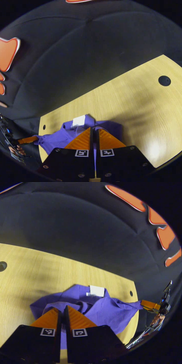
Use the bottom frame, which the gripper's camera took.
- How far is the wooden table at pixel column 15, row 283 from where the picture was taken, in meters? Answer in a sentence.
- In camera coordinates, the wooden table at pixel column 15, row 283 has a depth of 0.208 m.
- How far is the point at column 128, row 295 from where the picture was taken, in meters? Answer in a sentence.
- In camera coordinates, the point at column 128, row 295 has a depth of 0.602 m.
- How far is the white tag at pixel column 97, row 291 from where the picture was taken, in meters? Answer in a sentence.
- In camera coordinates, the white tag at pixel column 97, row 291 has a depth of 0.409 m.
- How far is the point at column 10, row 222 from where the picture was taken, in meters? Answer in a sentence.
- In camera coordinates, the point at column 10, row 222 has a depth of 0.120 m.
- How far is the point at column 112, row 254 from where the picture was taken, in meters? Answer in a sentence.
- In camera coordinates, the point at column 112, row 254 has a depth of 0.352 m.
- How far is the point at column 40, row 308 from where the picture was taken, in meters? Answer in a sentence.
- In camera coordinates, the point at column 40, row 308 has a depth of 0.214 m.
